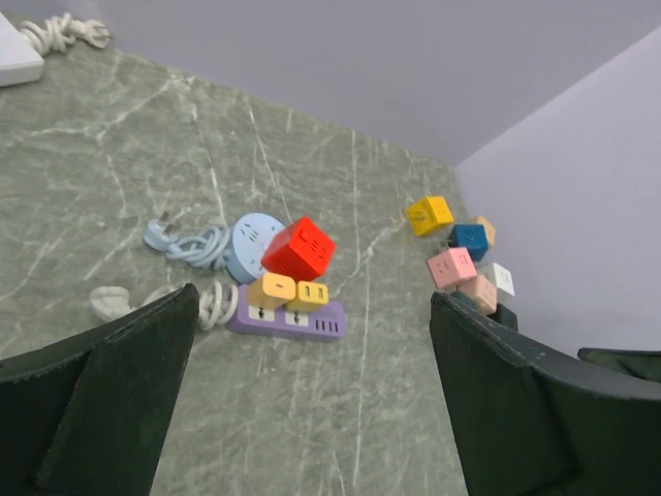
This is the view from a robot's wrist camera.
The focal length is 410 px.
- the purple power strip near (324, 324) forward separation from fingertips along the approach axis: 182 mm.
